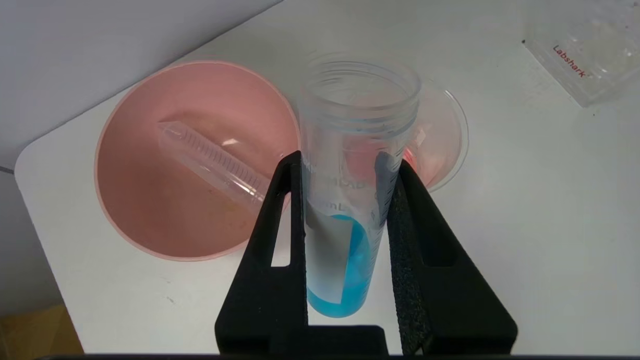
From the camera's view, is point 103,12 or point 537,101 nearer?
point 103,12

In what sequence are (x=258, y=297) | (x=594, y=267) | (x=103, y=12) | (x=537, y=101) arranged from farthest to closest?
(x=537, y=101), (x=594, y=267), (x=103, y=12), (x=258, y=297)

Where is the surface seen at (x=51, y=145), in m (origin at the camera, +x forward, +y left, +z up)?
(0.321, 0.263, 0.033)

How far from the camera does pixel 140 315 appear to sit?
28.8 centimetres

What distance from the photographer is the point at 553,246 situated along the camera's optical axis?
0.29 metres

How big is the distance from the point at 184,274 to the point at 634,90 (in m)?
0.45

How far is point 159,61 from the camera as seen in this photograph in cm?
32.8

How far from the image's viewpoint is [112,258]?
0.30m

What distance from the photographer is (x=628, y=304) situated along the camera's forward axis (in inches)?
11.00

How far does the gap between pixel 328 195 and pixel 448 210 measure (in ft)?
0.74

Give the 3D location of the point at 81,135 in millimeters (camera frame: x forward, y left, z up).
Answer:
(323, 234, 43)

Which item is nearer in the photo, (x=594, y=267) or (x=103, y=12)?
(x=103, y=12)

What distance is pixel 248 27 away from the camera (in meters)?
0.35

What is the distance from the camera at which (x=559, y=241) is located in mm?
292

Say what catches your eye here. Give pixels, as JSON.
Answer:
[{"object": "empty clear tube", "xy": [213, 158]}]

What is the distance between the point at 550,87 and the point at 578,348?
0.751 feet

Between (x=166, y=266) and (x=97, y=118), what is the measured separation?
0.16 meters

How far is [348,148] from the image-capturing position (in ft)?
0.31
